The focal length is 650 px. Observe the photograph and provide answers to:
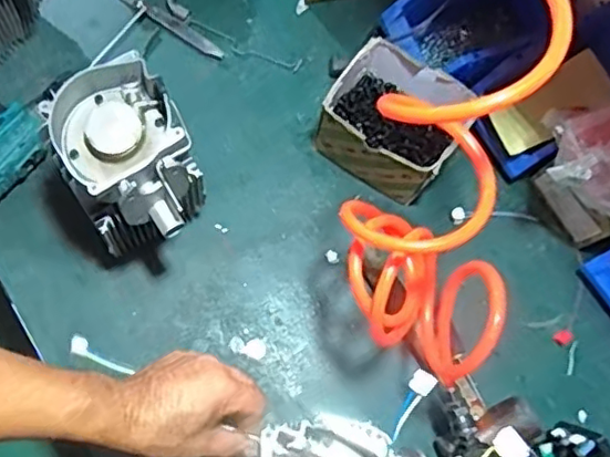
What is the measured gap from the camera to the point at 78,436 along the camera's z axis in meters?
0.432

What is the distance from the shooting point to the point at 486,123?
0.780 m

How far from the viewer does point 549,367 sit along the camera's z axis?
0.764 metres

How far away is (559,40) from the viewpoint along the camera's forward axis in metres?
0.441

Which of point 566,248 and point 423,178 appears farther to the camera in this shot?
point 566,248

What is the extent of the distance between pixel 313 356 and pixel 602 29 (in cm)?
50.7

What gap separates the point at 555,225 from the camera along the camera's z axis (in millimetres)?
821

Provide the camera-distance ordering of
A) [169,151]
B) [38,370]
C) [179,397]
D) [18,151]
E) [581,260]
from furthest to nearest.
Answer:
[581,260] → [18,151] → [169,151] → [179,397] → [38,370]

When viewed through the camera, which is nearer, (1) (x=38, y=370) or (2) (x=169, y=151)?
(1) (x=38, y=370)

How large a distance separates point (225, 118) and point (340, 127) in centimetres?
16.5

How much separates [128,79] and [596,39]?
0.559 meters

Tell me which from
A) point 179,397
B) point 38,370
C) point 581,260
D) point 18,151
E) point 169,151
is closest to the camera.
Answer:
point 38,370

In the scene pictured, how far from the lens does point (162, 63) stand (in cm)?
84.6

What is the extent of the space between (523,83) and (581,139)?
28.8cm

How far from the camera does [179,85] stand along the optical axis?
839 mm

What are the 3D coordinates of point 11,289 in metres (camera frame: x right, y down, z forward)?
(-0.351, 0.072, 0.729)

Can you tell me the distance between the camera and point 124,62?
60.4 cm

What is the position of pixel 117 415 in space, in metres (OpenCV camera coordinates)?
(-0.137, 0.137, 0.449)

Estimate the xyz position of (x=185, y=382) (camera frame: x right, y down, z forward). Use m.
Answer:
(-0.093, 0.119, 0.484)

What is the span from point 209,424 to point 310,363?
0.855 feet

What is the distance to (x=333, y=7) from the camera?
89.4cm

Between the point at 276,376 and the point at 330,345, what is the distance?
0.241ft
